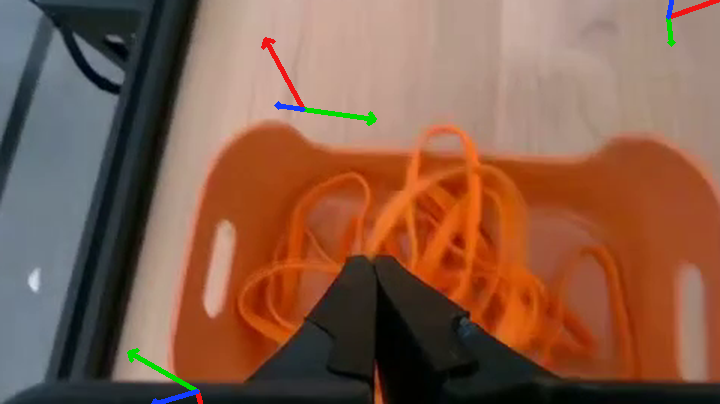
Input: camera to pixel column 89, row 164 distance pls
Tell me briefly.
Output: About 123.5 cm.
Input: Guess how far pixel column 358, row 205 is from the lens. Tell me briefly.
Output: Around 20.4 cm.
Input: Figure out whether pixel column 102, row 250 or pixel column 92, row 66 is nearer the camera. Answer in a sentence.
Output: That's pixel column 102, row 250.
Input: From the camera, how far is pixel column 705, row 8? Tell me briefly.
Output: Depth: 20.4 cm.
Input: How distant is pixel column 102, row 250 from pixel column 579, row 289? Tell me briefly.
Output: Estimated: 19.7 cm.
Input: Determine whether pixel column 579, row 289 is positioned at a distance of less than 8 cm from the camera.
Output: no
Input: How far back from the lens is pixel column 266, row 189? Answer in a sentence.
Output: The camera is 18.5 cm from pixel column 266, row 189.
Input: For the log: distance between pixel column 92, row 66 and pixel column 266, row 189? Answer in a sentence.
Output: They're about 118.7 cm apart.
